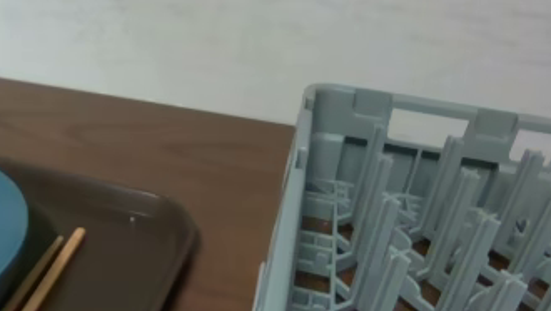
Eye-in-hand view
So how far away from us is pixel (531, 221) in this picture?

406 mm

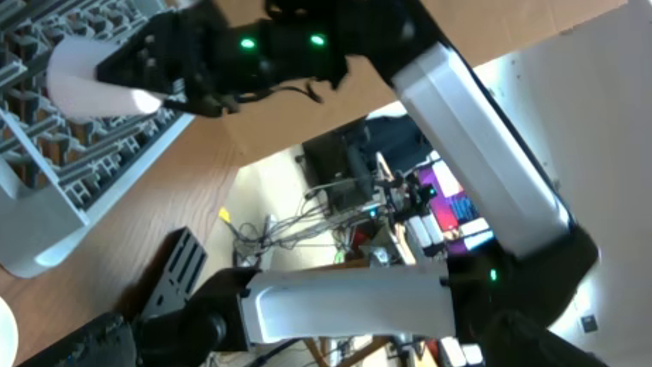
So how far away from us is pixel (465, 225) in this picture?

2874 mm

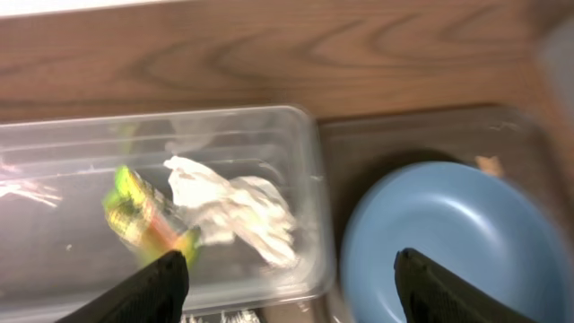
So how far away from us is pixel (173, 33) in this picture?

362 mm

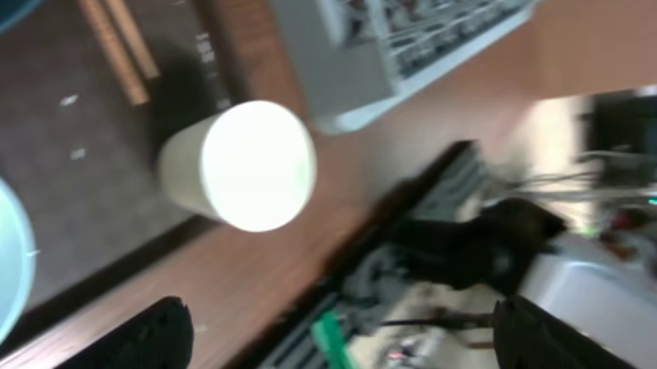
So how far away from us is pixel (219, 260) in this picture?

330 mm

